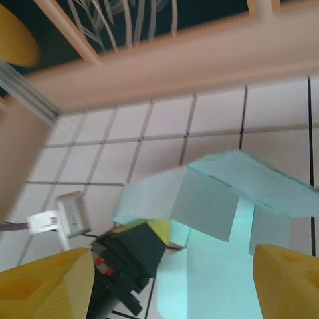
[INFO] left or right the paper box at pixel [220, 200]: right
[INFO] gripper advance to level with the paper box at pixel [220, 200] (mm): 83
